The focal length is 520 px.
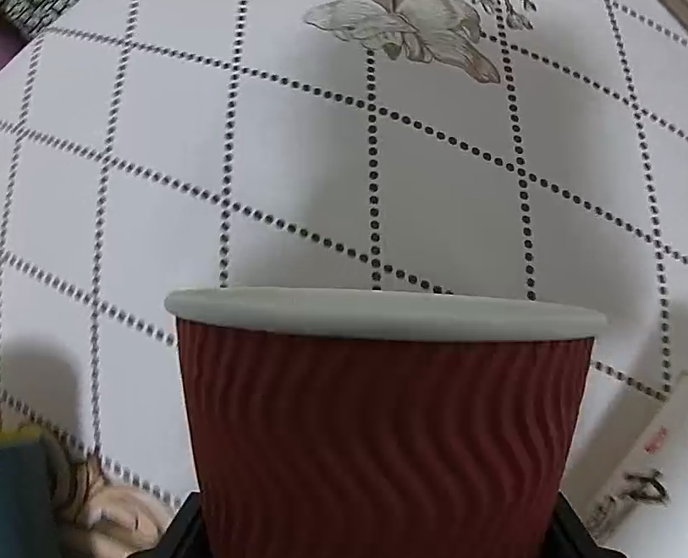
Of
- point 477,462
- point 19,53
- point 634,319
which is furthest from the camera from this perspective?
point 19,53

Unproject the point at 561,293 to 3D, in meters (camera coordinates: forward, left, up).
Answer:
(0.184, -0.081, -0.004)

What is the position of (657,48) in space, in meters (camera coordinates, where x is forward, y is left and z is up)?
(0.199, -0.146, 0.118)

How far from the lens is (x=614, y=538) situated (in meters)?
0.127

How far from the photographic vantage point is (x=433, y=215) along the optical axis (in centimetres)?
19.3

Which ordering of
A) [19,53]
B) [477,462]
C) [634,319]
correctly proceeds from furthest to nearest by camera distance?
[19,53], [634,319], [477,462]

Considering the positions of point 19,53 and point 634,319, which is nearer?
point 634,319

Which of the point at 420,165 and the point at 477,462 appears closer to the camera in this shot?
the point at 477,462

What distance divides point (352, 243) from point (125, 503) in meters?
0.138

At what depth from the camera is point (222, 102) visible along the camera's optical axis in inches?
8.21

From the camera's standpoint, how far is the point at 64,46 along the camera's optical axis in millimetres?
224

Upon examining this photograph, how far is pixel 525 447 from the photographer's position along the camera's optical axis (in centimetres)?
7.1

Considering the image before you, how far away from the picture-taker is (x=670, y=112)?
0.634 ft

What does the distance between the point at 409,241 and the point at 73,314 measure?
0.463ft

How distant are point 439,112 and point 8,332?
0.209m

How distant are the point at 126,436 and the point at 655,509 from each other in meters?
0.192

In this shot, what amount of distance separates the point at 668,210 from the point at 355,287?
0.135 meters

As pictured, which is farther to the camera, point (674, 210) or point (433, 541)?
point (674, 210)

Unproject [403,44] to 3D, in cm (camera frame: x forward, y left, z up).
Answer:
(20.7, -2.4, 10.2)

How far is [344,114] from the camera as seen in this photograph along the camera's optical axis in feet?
0.665

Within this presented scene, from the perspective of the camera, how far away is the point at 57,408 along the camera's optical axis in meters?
0.192

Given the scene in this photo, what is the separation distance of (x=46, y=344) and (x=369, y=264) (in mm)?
142

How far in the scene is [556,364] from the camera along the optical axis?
72mm
